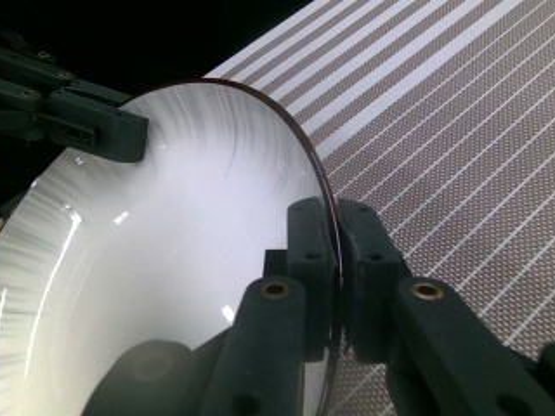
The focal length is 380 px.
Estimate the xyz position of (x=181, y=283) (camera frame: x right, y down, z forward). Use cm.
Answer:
(-4.5, 3.5, 17.8)

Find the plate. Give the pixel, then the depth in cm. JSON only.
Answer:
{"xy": [162, 260], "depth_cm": 18.6}

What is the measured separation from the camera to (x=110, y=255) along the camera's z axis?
0.197 m

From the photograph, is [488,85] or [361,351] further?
[488,85]

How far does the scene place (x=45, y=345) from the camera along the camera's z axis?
0.603 feet

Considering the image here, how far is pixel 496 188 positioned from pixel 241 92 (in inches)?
5.00

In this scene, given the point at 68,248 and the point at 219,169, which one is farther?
the point at 68,248

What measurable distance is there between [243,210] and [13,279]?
0.122 meters

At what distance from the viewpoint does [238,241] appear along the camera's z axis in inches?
6.52

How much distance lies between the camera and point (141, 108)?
18.0 cm

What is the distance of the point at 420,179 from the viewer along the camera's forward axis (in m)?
0.191

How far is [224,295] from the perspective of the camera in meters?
0.165

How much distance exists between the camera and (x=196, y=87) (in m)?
0.168

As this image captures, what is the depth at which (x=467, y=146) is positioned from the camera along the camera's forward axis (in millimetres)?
194

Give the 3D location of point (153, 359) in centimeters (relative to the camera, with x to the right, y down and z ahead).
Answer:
(-1.8, 2.2, 5.6)

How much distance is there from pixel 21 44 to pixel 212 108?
0.114 meters

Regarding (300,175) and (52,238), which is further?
(52,238)

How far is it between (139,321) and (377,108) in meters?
0.179
